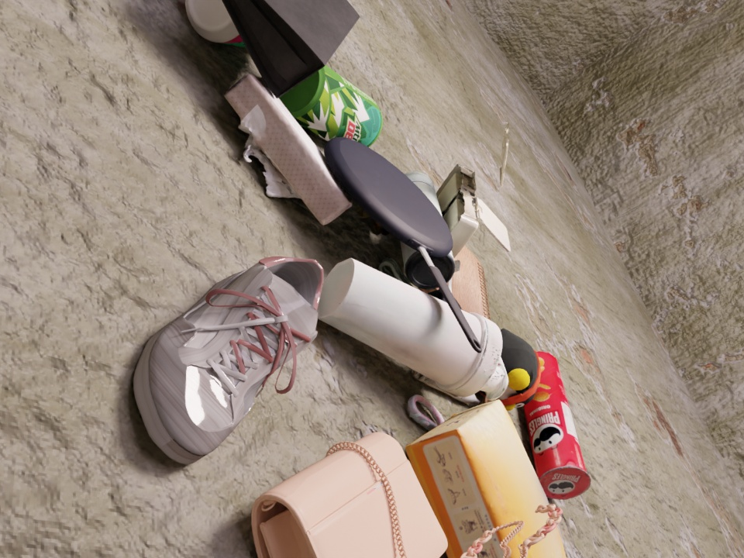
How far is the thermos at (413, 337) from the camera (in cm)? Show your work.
Opposite edges: (322, 291), (507, 375)
Real size parallel to the image plane ≈ 22.1 cm
Apparent size = √((507 - 322)² + (375 - 291)²) = 203 px
Focal length ≈ 710 px
Distance from the camera = focal length · real size / apparent size = 710 · 22.1 / 203 = 77.3 cm
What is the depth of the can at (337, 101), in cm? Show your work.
Opposite edges: (295, 85), (373, 143)
Real size parallel to the image plane ≈ 13.1 cm
Apparent size = √((373 - 295)² + (143 - 85)²) = 97 px
Distance from the camera = focal length · real size / apparent size = 710 · 13.1 / 97 = 95.9 cm
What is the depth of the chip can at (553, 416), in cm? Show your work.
Opposite edges: (537, 351), (577, 495)
Real size parallel to the image plane ≈ 22.2 cm
Apparent size = √((577 - 537)² + (495 - 351)²) = 149 px
Distance from the camera = focal length · real size / apparent size = 710 · 22.2 / 149 = 105.8 cm
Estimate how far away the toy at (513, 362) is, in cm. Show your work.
Opposite edges: (509, 330), (482, 401)
Real size parallel to the image plane ≈ 10.5 cm
Apparent size = √((509 - 482)² + (401 - 330)²) = 76 px
Distance from the camera = focal length · real size / apparent size = 710 · 10.5 / 76 = 98.1 cm
